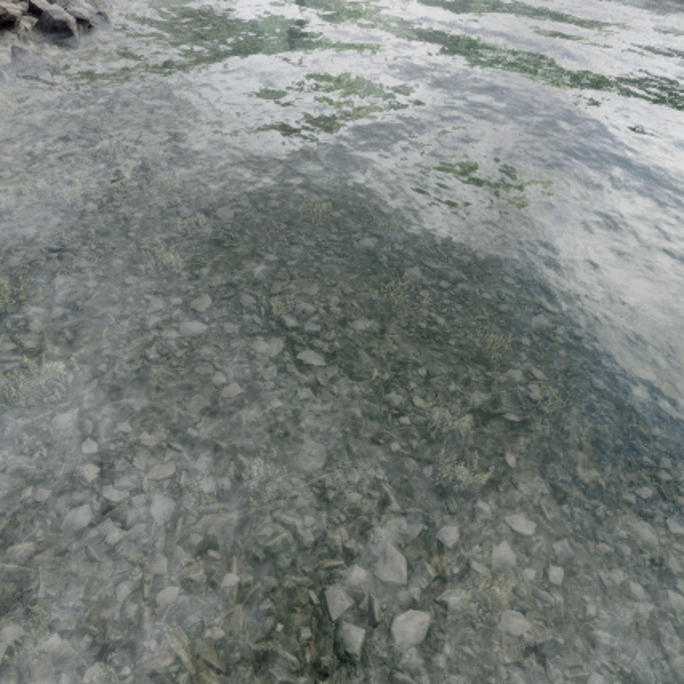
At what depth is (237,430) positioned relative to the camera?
172 inches

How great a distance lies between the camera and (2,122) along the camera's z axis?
7586mm

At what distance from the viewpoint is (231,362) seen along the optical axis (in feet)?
16.0

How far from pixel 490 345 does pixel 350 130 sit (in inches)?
216

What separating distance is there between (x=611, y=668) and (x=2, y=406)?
16.1 ft

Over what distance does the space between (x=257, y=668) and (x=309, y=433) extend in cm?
177

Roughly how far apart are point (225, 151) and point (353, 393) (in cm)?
501

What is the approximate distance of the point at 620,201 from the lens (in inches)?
322

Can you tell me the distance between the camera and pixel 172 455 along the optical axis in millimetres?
4114

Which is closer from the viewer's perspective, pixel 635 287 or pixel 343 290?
pixel 343 290

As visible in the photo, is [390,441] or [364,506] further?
[390,441]

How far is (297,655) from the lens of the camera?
3.19 meters

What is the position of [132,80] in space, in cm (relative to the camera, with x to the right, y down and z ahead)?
(-376, -470, 938)

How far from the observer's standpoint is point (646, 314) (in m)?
6.09

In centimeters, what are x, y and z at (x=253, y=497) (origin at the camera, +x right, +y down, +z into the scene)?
(-67, 119, 394)

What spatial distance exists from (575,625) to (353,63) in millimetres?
11764

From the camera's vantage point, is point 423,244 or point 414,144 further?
point 414,144

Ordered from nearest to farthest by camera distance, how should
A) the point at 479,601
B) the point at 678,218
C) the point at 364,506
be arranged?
the point at 479,601 < the point at 364,506 < the point at 678,218

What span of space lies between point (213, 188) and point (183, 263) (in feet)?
5.79

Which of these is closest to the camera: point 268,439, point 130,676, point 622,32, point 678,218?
point 130,676

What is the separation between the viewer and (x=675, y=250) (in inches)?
280

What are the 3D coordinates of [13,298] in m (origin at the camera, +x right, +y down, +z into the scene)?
(-3.08, -0.40, 4.93)

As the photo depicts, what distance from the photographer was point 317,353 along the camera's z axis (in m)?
5.10
